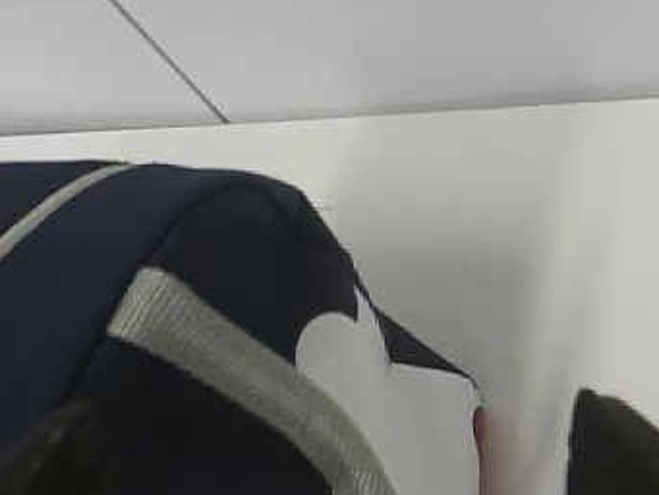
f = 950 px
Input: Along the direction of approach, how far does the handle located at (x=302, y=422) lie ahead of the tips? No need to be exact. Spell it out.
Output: Four inches.
